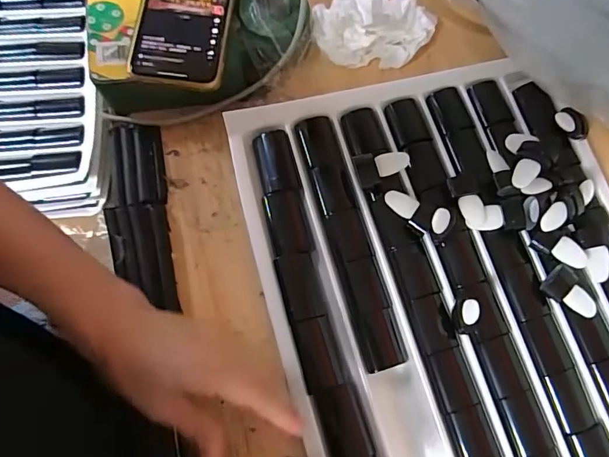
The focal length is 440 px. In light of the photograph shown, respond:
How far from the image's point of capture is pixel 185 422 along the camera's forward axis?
0.278m

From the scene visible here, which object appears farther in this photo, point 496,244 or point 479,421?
point 496,244

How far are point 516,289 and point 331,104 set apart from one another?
23.9 centimetres

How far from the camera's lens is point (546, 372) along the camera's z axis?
13.24 inches

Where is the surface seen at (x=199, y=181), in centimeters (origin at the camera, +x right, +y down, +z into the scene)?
(-9.4, -4.2, 41.8)

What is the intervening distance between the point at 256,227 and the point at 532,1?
0.985ft

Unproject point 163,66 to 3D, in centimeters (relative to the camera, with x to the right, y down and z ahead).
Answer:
(-11.6, -13.5, 39.2)

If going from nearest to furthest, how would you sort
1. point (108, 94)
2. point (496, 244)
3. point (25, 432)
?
point (25, 432) < point (496, 244) < point (108, 94)

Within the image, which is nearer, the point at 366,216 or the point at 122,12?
the point at 366,216

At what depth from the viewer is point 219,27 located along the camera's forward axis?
0.405 m

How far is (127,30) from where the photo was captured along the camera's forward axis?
414 mm

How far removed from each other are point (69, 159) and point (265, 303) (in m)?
0.426

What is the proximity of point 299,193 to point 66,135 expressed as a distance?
1.421ft

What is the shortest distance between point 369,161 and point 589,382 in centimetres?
26.4

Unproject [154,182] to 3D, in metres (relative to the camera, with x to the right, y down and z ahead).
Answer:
(-0.131, -0.039, 0.410)

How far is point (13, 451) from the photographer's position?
31.6 centimetres

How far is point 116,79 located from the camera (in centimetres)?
40.1

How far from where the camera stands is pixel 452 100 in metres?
0.426

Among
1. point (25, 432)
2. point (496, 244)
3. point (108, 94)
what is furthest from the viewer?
point (108, 94)

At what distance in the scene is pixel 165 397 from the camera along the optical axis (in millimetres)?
281

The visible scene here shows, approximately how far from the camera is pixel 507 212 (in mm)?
370

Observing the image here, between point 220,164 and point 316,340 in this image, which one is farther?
point 220,164

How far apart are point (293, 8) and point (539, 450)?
437 millimetres
